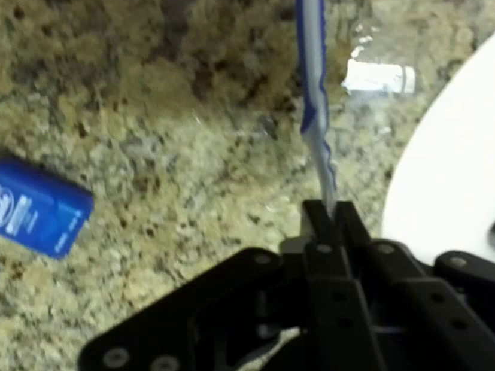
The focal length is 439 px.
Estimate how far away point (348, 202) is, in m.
0.164
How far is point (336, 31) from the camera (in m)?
0.196
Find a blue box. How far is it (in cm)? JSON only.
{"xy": [30, 207], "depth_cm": 21.6}
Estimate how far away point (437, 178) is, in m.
0.246
